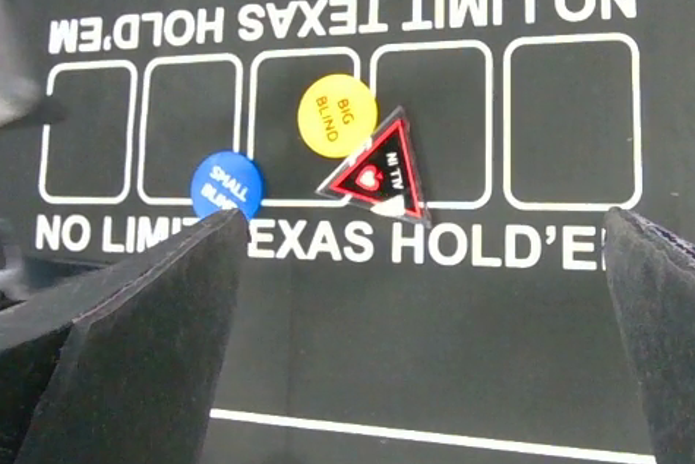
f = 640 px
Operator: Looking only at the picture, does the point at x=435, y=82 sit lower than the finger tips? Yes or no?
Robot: No.
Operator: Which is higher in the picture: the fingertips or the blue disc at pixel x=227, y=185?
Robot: The blue disc at pixel x=227, y=185.
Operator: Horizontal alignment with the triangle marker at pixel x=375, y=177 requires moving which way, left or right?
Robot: left
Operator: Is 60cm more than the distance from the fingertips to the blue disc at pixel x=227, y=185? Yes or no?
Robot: Yes.
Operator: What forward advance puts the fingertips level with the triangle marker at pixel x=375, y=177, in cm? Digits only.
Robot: 15.3
